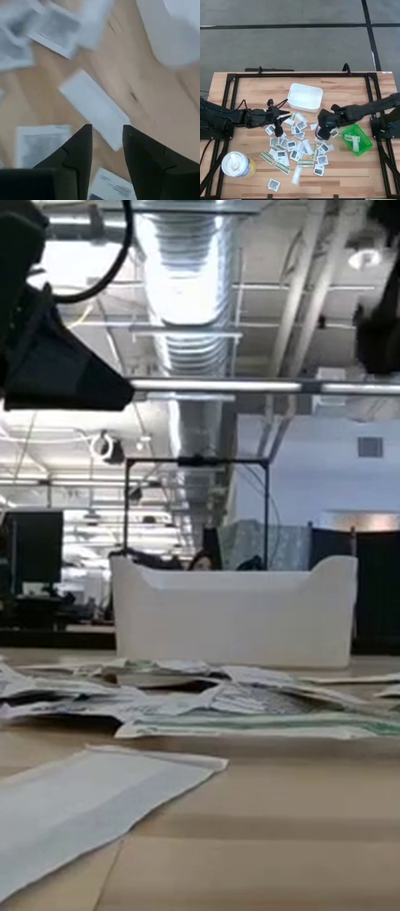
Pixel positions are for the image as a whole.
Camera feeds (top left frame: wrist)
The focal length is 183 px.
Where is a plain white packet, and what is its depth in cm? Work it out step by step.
Pixel: (93, 107)
Opposite edges: (87, 119), (110, 97)
Span in pixels = sqrt((110 - 87)**2 + (119 - 97)**2) = 32 px
True span ~ 3.3 cm
Depth = focal length * true span / span in pixels = 183 * 3.3 / 32 = 18.9 cm
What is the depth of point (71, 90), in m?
0.189
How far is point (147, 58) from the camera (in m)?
0.196
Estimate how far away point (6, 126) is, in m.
0.182
